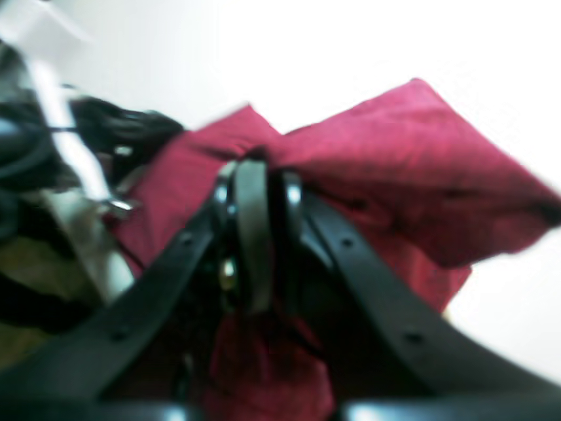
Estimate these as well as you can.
Measure the spot at pixel x=406, y=10 to the spot at pixel x=247, y=83, straight line. (Unit: inches) Use a full sentence.
As the crow flies, the spot at pixel x=406, y=10 to the spot at pixel x=247, y=83 is 5.9 inches.
distance camera the spot at pixel x=163, y=317
(Unit: inches) Use a full sentence.
As far as I can tell, the spot at pixel x=163, y=317 is 2.4 inches from the camera.
Less than 20 inches between the lens and the spot at pixel x=224, y=65?
yes
